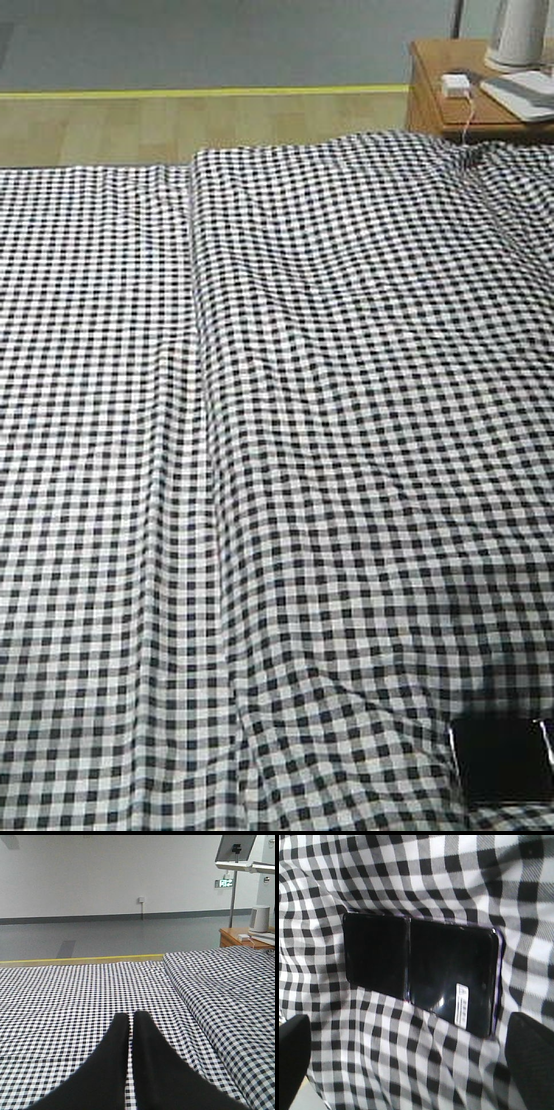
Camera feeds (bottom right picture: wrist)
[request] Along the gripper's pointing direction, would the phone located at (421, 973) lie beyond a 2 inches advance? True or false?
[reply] True
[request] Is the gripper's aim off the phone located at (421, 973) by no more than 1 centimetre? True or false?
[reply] False
